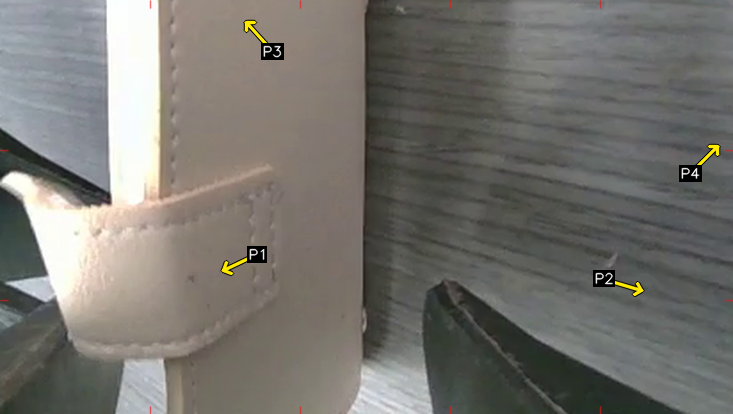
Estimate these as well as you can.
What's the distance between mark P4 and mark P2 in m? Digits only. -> 0.028
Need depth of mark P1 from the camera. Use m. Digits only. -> 0.118
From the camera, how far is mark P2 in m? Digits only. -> 0.139
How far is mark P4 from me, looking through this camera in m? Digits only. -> 0.127
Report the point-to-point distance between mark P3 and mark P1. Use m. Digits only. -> 0.040
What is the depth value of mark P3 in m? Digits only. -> 0.123
